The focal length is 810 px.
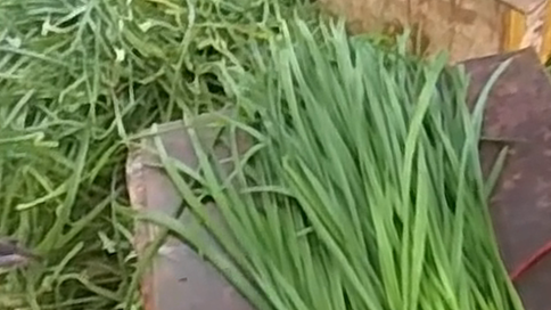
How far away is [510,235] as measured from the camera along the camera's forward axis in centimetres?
78.5

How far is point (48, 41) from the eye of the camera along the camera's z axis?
1.212m

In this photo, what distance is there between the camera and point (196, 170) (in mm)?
838

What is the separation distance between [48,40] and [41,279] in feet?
1.213

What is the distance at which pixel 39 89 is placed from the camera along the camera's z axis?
45.71 inches

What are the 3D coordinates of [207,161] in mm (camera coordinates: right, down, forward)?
(-68, 5, 842)

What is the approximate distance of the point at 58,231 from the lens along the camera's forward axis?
105.4 centimetres

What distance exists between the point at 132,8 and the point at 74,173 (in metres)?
0.299

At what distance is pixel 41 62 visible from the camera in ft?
3.899

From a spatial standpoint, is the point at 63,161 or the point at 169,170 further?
the point at 63,161

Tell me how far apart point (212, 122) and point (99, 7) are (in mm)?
439

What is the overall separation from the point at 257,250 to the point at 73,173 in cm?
38.9

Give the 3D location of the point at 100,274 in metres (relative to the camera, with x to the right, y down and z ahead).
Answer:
(-0.212, 0.143, 1.036)

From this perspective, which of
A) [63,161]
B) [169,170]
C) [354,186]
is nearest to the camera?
[354,186]

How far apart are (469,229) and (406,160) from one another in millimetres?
84

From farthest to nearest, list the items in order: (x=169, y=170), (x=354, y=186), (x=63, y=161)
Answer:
(x=63, y=161) > (x=169, y=170) > (x=354, y=186)

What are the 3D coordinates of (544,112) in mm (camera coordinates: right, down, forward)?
(280, -44, 828)

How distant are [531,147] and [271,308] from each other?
304mm

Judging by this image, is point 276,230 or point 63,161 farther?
point 63,161

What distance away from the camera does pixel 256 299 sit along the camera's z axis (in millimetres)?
747

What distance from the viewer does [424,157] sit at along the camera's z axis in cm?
75.9

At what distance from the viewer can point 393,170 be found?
0.737 m
